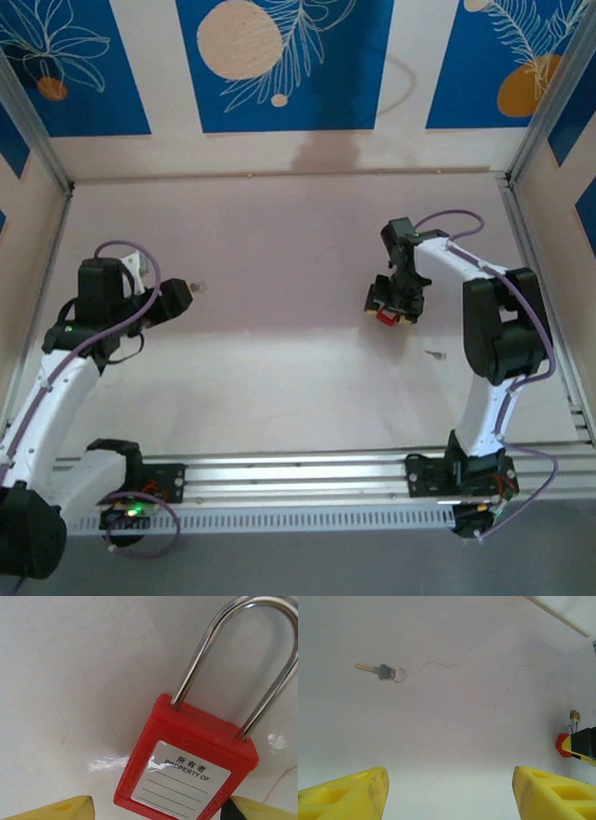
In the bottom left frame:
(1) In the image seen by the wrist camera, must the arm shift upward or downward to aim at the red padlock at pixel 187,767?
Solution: up
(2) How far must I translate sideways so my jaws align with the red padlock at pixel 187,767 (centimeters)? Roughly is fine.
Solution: right: 1 cm
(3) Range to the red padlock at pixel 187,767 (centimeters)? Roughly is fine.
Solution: 8 cm
